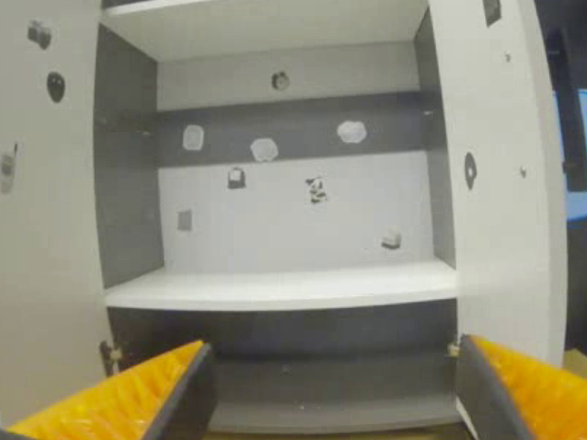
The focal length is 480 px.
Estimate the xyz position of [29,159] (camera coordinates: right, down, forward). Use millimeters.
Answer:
(-273, -61, 420)

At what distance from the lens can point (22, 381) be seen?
362 mm

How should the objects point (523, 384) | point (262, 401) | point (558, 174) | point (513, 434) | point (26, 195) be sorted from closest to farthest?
1. point (513, 434)
2. point (523, 384)
3. point (558, 174)
4. point (26, 195)
5. point (262, 401)

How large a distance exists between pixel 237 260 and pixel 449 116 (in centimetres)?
49.5

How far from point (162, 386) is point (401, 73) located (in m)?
0.76

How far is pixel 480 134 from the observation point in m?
0.40

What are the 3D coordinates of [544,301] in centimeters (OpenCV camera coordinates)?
(17.2, 7.0, 28.7)

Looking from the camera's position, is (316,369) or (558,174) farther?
(316,369)

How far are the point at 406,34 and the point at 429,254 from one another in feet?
1.45

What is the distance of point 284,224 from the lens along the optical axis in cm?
82.9

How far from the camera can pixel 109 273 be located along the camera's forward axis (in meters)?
0.62

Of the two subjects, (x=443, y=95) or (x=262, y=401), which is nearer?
(x=443, y=95)

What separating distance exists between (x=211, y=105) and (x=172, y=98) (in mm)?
77

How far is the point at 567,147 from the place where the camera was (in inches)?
31.54

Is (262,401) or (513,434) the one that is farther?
(262,401)

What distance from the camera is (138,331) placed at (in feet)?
2.15

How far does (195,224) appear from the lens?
0.84 metres

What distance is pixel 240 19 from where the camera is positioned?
2.059ft

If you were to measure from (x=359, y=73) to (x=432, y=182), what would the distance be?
25.4 centimetres

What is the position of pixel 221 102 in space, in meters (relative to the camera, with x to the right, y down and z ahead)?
(-0.133, -0.239, 0.812)

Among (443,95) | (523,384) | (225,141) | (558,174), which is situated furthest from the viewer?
(225,141)

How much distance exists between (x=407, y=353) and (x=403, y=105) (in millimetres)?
513

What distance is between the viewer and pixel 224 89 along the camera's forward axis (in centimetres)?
80.8
